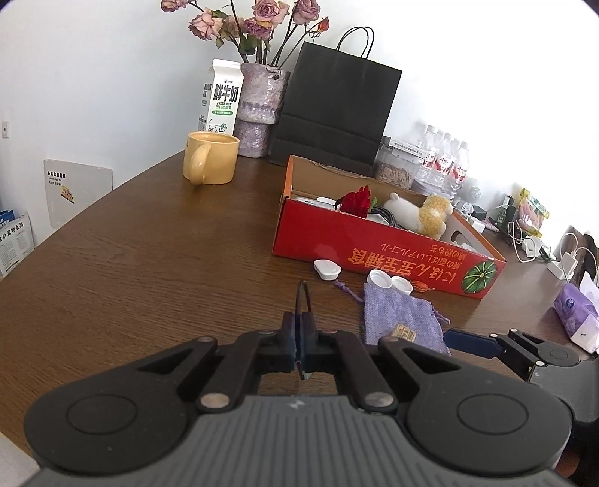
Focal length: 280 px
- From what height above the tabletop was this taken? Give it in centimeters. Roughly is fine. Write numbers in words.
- Seventeen centimetres
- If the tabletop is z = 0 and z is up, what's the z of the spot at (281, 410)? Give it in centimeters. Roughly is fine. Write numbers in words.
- Eleven centimetres
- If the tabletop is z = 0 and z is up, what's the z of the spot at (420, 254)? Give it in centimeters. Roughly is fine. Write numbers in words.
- Five centimetres
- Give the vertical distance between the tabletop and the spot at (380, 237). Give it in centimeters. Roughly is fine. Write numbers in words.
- Six centimetres
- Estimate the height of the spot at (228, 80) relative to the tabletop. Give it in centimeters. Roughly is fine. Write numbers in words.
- Eighteen centimetres
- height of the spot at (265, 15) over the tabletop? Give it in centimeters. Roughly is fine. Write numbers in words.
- Thirty-four centimetres
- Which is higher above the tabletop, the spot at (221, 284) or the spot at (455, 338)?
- The spot at (455, 338)
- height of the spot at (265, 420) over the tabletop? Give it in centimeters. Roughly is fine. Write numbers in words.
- Eleven centimetres
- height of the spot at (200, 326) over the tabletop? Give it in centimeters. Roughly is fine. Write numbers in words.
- Zero centimetres
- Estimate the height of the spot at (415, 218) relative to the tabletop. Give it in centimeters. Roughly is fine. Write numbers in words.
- Four centimetres
